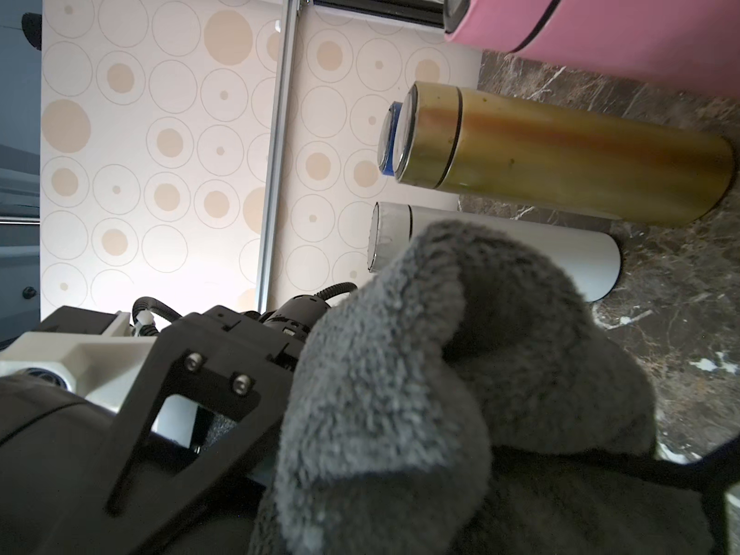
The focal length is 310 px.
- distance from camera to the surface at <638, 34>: 12.2cm.
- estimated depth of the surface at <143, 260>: 69.4cm.
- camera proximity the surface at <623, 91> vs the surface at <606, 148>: The surface at <606, 148>.
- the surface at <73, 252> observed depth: 67.4cm.
